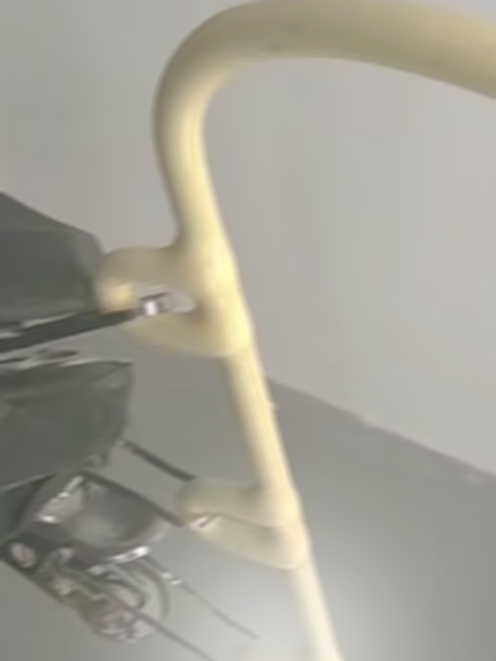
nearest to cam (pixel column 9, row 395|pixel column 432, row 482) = Pixel column 9, row 395
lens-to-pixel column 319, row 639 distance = 13.5 centimetres
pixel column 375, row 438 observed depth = 99.3 centimetres
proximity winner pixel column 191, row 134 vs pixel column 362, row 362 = Pixel column 191, row 134
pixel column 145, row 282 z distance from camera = 8.8 centimetres
